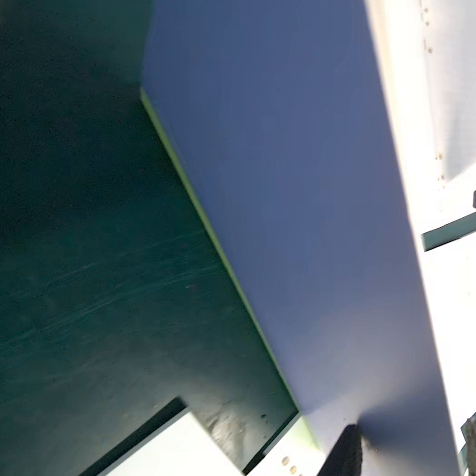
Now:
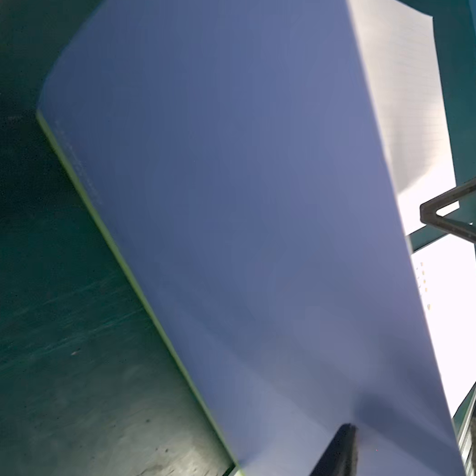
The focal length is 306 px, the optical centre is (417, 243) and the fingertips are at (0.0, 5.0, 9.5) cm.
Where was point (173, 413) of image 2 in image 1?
[253, 355]
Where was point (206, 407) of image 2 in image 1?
[274, 356]
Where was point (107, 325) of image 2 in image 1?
[212, 267]
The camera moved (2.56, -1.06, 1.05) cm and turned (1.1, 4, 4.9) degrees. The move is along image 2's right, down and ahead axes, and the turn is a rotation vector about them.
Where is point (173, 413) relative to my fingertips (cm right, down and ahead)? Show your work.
In image 1: (253, 355)
Lens distortion: small
Corrected for the turn = (253, 355) rotated by (-1.1, -4, -4.9) degrees = (234, 382)
Shift in x = 234 − 173 = 61 px
Pixels from centre = 234 − 417 = -183 px
Depth = (focal length × move right − pixels from centre × move ahead) / shift = (306 × 2.56 − (-183) × 1.05) / 61 = (783.36 − (-192.15)) / 61 = 975.51 / 61 = 16.0 cm
Right of the camera ≈ -12.8 cm
Down from the camera ≈ 8.3 cm
Offset = (right, down, depth) − fingertips = (-12.8, 8.3, 16.0) − (0.0, 5.0, 9.5) = (-12.8, 3.3, 6.5) cm
Between the fingers? no
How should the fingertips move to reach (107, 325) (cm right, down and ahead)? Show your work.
In image 1: (212, 267)
Lens distortion: small
Corrected for the turn = (212, 267) rotated by (-1.1, -4, -4.9) degrees = (182, 294)
Shift in x = 182 − 107 = 75 px
Pixels from centre = 182 − 417 = -235 px
Depth = (focal length × move right − pixels from centre × move ahead) / shift = (306 × 2.56 − (-235) × 1.05) / 75 = (783.36 − (-246.75)) / 75 = 1030.11 / 75 = 13.7 cm
Right of the camera ≈ -14.0 cm
Down from the camera ≈ 3.4 cm
Offset = (right, down, depth) − fingertips = (-14.0, 3.4, 13.7) − (0.0, 5.0, 9.5) = (-14.0, -1.6, 4.2) cm
Between the fingers? no
